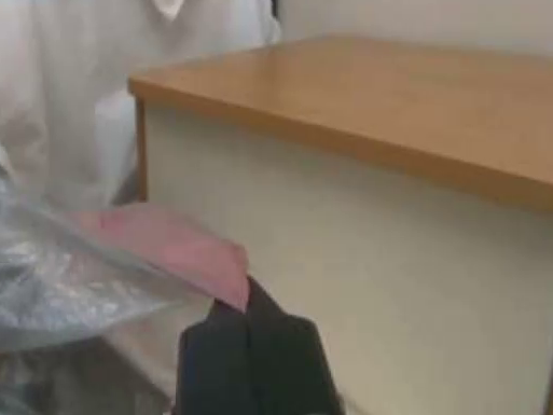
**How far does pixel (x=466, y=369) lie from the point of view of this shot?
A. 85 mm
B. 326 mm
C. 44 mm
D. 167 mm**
B

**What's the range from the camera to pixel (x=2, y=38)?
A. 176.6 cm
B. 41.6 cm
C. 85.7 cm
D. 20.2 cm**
B

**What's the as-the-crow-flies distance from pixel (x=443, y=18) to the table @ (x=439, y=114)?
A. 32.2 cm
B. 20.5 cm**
A

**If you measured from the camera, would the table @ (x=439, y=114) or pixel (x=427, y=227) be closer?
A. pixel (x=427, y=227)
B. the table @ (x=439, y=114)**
A

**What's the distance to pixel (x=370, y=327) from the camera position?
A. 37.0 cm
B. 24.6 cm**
A

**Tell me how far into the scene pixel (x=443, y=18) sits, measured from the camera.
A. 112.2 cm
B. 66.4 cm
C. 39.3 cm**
B

